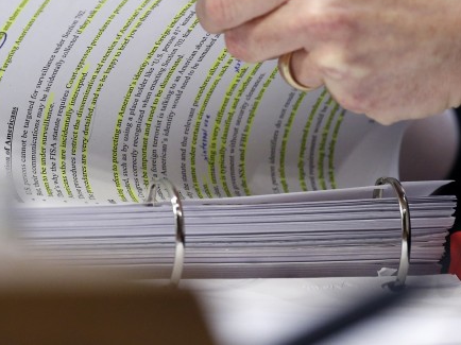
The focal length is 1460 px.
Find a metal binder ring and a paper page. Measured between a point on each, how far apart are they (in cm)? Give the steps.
Metal binder ring: pixel (404, 225), depth: about 61.0 cm
Paper page: pixel (70, 71), depth: about 62.0 cm
Offset across the image: about 15.4 cm
Depth offset = 62.0 - 61.0 = 1.0 cm
Total distance = sqrt(offset across the image^2 + depth offset^2) = sqrt(15.4^2 + 1.0^2) = 15.4 cm
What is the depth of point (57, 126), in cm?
62.8
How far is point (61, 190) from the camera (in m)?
0.635
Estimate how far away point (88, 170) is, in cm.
64.3
